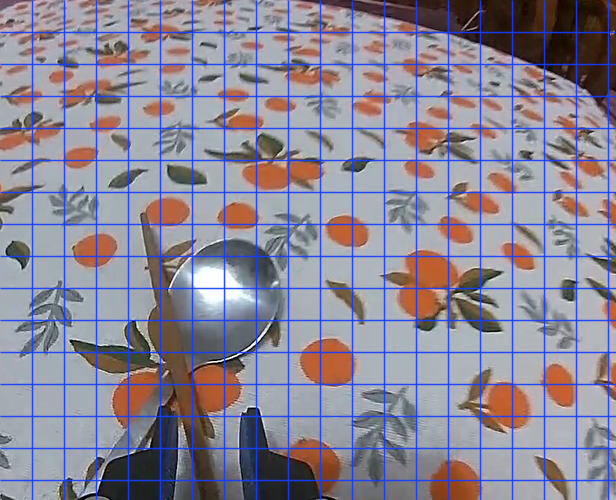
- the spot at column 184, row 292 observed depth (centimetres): 16
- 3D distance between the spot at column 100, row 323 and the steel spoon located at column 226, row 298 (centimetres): 5
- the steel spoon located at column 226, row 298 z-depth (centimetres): 16
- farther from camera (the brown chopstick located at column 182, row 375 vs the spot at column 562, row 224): spot at column 562, row 224
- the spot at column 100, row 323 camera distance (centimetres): 16
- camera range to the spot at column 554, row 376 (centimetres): 18
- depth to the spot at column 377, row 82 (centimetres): 36
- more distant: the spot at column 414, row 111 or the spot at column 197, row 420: spot at column 414, row 111
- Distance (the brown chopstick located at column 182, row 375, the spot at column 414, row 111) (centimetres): 27
